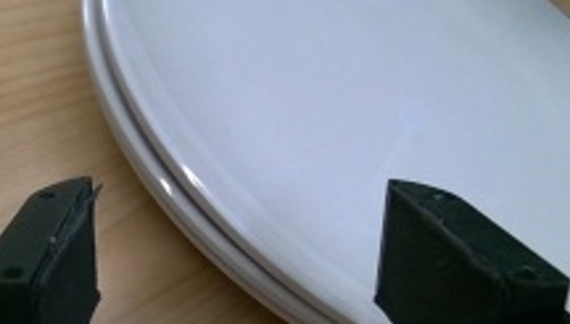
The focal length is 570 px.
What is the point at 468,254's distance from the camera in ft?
0.255

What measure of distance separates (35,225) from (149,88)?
0.218 feet

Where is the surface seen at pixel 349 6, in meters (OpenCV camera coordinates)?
(0.021, -0.053, 0.206)

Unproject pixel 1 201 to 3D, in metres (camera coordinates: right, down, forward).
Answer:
(-0.068, 0.009, 0.128)

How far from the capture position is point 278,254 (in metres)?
0.126

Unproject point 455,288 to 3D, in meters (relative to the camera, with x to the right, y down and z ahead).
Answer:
(0.022, 0.017, 0.079)

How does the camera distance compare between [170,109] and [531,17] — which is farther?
[531,17]

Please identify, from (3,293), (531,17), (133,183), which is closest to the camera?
(3,293)

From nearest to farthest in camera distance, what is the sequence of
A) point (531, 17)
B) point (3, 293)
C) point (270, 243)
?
point (3, 293) → point (270, 243) → point (531, 17)

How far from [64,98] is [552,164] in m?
0.159

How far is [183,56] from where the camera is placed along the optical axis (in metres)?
0.153

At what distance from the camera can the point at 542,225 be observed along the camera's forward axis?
0.187 metres

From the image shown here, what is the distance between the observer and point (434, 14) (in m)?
0.227

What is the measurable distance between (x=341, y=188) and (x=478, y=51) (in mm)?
105

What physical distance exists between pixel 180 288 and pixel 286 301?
0.027m

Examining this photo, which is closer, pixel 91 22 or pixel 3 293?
pixel 3 293

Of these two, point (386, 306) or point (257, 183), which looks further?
point (257, 183)

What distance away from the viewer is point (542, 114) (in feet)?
0.723

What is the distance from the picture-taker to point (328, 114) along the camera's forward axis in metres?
0.172

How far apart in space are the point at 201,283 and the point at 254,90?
5.5cm

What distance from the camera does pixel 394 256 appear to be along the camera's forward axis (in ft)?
0.311

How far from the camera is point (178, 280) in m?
0.138

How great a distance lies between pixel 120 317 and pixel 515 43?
187 mm
